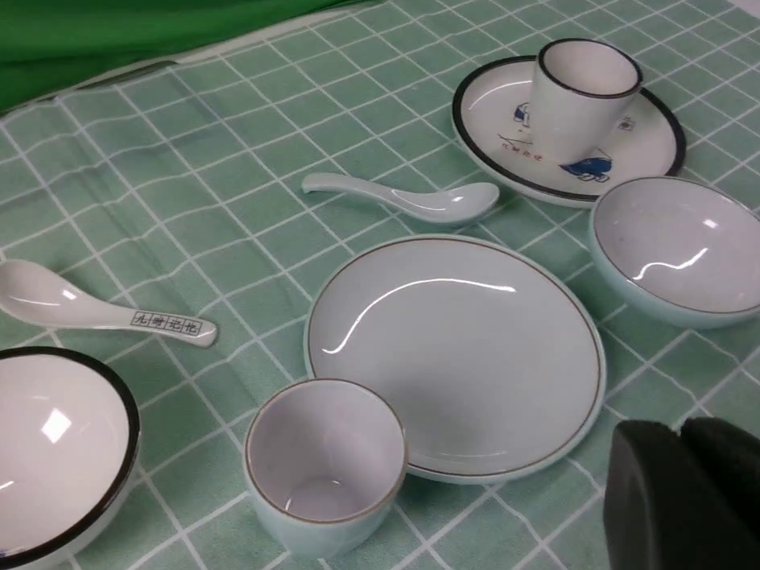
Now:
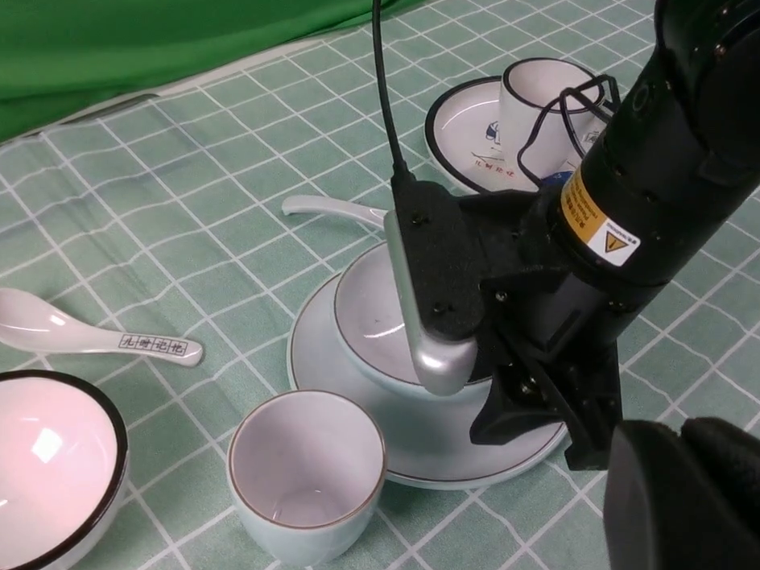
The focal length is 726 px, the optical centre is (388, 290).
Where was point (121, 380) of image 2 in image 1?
[133, 359]
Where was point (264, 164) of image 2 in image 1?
[284, 139]
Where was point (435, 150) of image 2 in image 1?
[462, 130]
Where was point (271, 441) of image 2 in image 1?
[288, 430]
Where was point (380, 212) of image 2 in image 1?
[402, 193]
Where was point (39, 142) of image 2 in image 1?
[54, 107]
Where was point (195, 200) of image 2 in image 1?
[212, 173]
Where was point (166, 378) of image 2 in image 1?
[179, 359]
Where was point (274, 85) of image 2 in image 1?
[297, 57]
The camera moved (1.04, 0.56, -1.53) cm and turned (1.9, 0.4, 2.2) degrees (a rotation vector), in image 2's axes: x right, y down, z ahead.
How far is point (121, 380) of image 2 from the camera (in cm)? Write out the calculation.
Match in image 1: (133, 359)
Lens distortion: small
Corrected for the turn = (133, 359) rotated by (-1.9, -0.4, -2.2) degrees = (130, 393)
Shift in y = 393 - 380 = 13 px
Pixels from centre = 393 - 290 = 103 px
Depth = (focal length * move down - pixels from centre * move ahead) / shift = (726 * 0.56 - 103 * (-1.53)) / 13 = (406.56 - (-157.59)) / 13 = 564.15 / 13 = 43.4 cm
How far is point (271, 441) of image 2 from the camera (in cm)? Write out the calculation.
Match in image 1: (288, 430)
Lens distortion: small
Corrected for the turn = (288, 430) rotated by (-1.9, -0.4, -2.2) degrees = (288, 459)
Shift in y = 459 - 441 = 18 px
Pixels from centre = 459 - 290 = 169 px
Depth = (focal length * move down - pixels from centre * move ahead) / shift = (726 * 0.56 - 169 * (-1.53)) / 18 = (406.56 - (-258.57)) / 18 = 665.13 / 18 = 37.0 cm
